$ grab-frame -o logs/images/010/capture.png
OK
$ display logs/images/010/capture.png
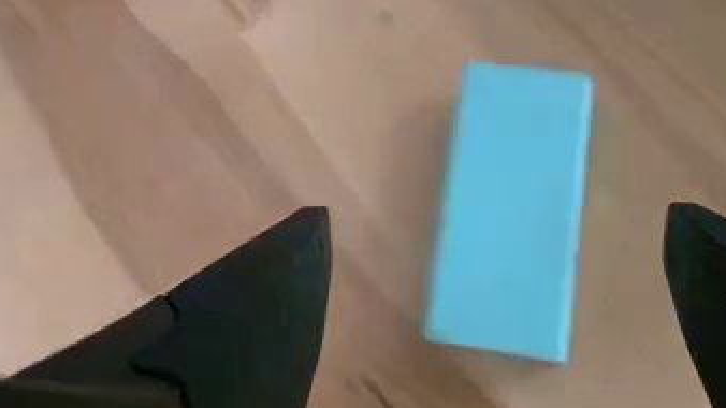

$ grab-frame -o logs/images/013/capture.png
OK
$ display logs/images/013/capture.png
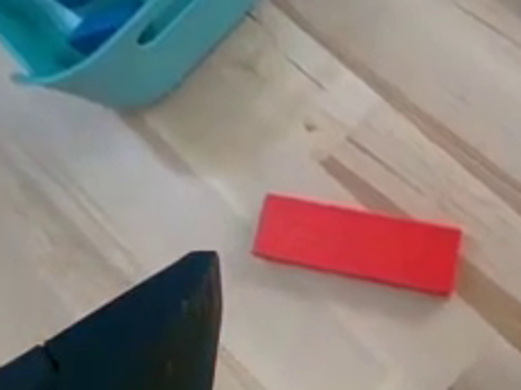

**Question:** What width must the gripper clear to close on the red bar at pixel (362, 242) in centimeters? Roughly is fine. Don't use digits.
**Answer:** three centimetres

